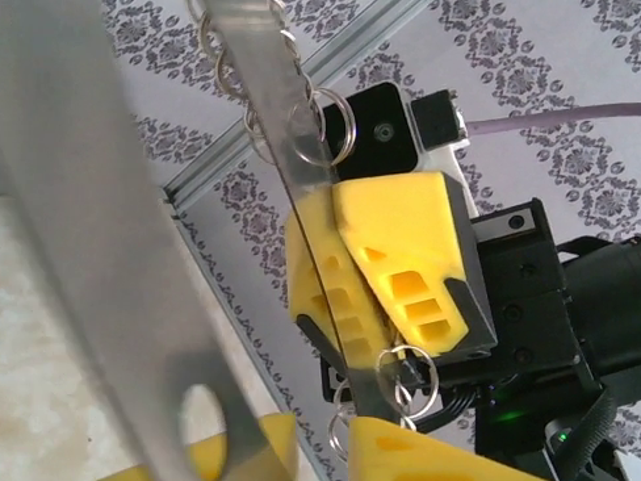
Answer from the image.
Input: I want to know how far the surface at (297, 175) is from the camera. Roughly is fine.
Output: Maybe 5 in.
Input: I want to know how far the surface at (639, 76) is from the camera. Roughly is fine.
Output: Maybe 23 in.
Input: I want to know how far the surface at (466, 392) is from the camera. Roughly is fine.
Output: Maybe 8 in.
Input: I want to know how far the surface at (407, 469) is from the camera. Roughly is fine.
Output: Maybe 3 in.
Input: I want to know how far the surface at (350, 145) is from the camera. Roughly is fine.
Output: Maybe 9 in.
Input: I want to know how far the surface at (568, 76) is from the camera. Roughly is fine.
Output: Maybe 24 in.
